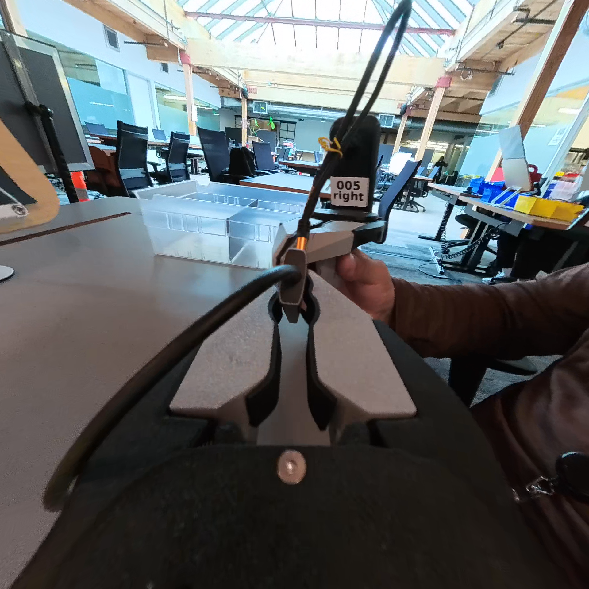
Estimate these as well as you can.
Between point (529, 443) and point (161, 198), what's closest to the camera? Point (529, 443)
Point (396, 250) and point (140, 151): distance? 305.3 centimeters
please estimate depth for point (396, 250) 315.7 centimeters
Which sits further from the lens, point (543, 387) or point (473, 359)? Point (473, 359)
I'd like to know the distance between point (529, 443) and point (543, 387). 7.4 centimeters
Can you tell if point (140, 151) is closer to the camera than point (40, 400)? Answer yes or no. No
